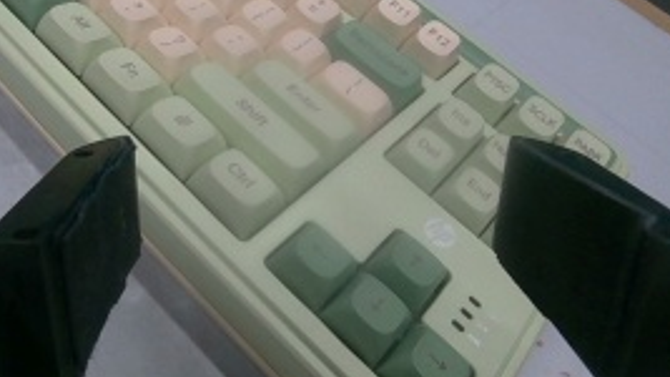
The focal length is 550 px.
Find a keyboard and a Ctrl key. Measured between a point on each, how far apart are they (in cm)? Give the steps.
Keyboard: pixel (184, 26), depth ≈ 18.2 cm
Ctrl key: pixel (229, 184), depth ≈ 14.5 cm
Difference across the image ≈ 5.4 cm
Depth difference = 18.2 - 14.5 = 3.7 cm
Straight-line distance = √(difference across the image² + depth difference²) = √(5.4² + 3.7²) = 6.5 cm
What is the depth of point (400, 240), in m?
0.151
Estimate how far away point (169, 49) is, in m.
0.168
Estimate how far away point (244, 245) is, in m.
0.144
